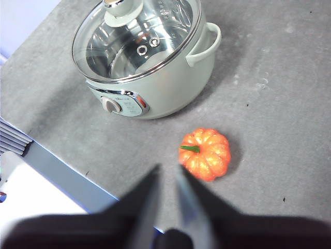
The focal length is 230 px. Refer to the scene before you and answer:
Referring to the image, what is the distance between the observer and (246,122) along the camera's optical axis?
39.9 cm

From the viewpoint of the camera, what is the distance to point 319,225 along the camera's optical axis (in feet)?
0.184

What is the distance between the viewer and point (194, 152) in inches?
13.82

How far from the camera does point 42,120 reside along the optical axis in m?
0.570

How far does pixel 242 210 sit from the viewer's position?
339 mm

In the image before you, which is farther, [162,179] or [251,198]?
[162,179]

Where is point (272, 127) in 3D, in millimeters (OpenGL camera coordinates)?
(167, -6, -381)

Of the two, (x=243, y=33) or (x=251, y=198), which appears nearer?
(x=251, y=198)

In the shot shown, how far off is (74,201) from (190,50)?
0.339 metres

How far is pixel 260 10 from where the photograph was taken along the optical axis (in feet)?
1.660

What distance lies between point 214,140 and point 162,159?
114 millimetres

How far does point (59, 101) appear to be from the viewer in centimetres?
58.2

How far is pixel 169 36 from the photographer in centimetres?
49.3

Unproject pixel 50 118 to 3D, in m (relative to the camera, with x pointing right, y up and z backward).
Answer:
(-0.285, 0.012, -0.563)

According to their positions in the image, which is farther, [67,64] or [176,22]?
[67,64]

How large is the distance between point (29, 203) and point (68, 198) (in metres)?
0.092

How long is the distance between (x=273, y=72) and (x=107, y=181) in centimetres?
36.3
